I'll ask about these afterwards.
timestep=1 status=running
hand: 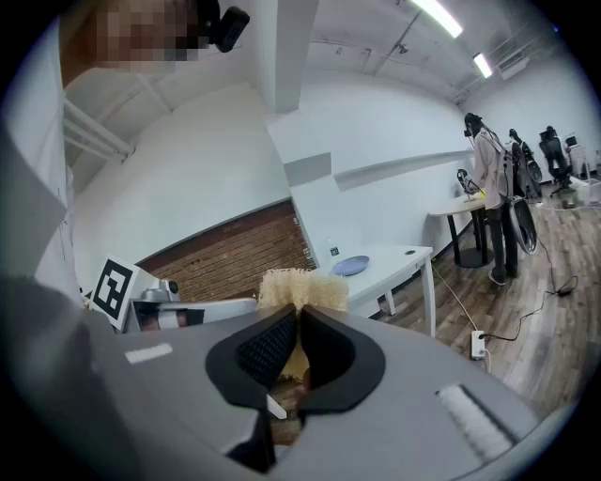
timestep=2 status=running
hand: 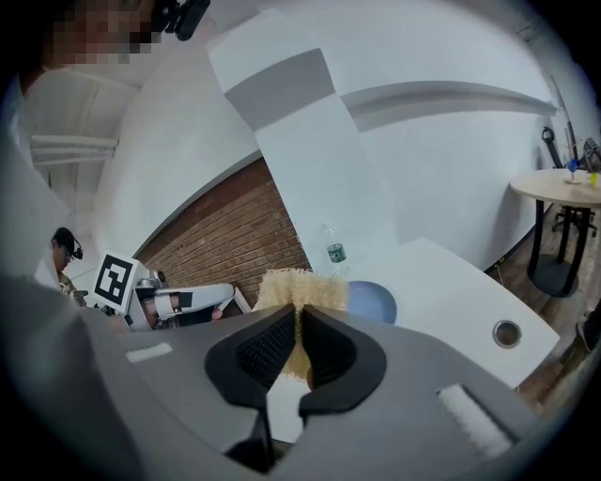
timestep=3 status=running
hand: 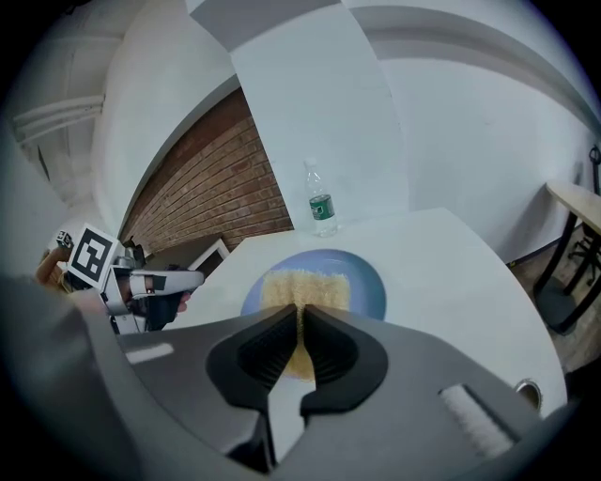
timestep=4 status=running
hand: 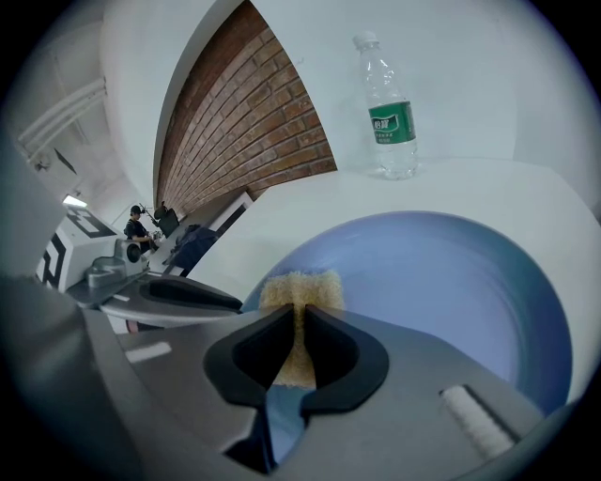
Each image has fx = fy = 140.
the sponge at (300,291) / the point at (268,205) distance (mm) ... 287
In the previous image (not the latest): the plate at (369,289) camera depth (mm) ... 210
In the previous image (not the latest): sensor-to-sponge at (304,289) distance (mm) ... 112
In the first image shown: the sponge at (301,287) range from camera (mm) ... 111
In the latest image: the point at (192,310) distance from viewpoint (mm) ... 79
